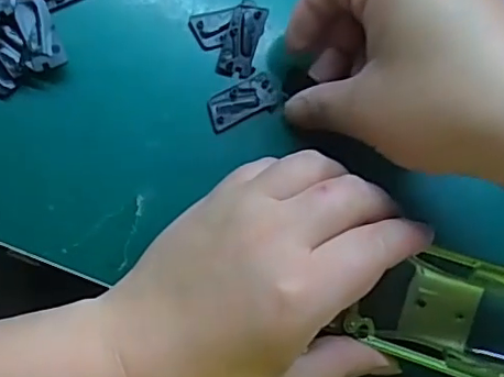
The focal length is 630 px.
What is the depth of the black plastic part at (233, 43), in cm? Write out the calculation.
Endpoints: (188, 24), (265, 24)
Physical size ≈ 3.8 cm
Size in pixels = 265 − 188 = 77 px
Distance from the camera = focal length × physical size ÷ size in pixels = 630 × 3.8 ÷ 77 = 31.1 cm
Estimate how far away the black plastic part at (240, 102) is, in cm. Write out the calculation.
Endpoints: (209, 117), (278, 85)
Physical size ≈ 3.7 cm
Size in pixels = √((278 − 209)² + (117 − 85)²) = 76 px
Distance from the camera = focal length × physical size ÷ size in pixels = 630 × 3.7 ÷ 76 = 30.7 cm
